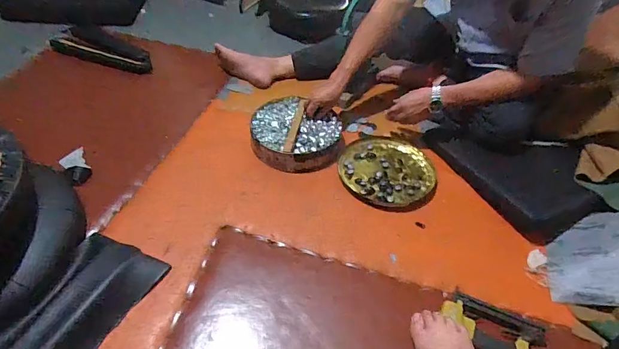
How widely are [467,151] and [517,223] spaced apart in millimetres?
232

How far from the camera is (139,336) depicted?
2.388ft

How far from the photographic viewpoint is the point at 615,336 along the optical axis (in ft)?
2.51

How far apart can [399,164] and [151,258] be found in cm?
66.4

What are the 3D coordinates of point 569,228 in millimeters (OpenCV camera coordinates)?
(602, 126, 912)

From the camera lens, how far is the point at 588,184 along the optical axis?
0.95 m

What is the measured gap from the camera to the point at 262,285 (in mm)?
810

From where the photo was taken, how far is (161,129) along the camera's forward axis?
1240 mm

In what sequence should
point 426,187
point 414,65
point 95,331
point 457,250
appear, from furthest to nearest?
point 414,65 → point 426,187 → point 457,250 → point 95,331

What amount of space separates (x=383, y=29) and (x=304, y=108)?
1.038 feet

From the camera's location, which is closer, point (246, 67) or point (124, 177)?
point (124, 177)

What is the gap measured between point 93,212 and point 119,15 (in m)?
0.96

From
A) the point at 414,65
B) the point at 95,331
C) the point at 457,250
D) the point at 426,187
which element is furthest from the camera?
the point at 414,65

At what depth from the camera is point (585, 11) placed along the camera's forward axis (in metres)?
0.93

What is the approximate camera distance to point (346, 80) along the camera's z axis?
1.10m

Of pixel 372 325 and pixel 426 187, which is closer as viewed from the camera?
pixel 372 325

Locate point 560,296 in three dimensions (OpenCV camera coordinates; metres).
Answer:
(0.527, 0.256, 0.827)

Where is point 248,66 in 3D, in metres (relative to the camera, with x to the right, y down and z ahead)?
(-0.201, -0.358, 1.301)

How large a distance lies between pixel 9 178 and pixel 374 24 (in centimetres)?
92.5

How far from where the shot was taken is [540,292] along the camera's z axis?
0.85 metres

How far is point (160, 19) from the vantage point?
5.097 ft

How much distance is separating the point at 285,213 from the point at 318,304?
0.808 ft

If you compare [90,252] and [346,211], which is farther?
[346,211]
